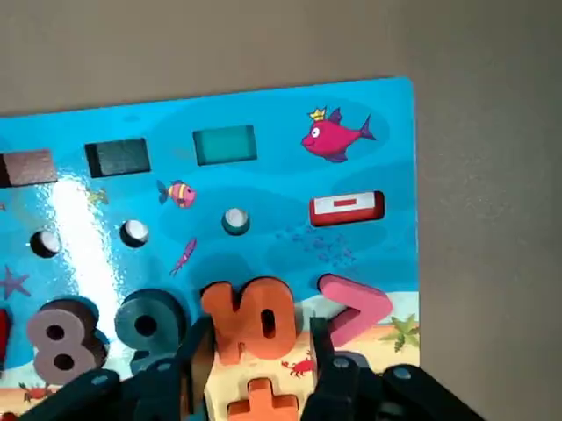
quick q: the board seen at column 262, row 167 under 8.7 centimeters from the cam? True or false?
False
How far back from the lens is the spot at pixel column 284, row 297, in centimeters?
It's 15.3 centimeters away.
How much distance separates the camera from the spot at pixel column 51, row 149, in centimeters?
It's 14.2 centimeters away.
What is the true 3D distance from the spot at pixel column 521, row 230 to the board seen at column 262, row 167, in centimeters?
That's roughly 13.0 centimeters.
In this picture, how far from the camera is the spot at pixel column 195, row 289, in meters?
Around 0.158 meters.
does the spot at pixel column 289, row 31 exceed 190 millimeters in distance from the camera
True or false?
False
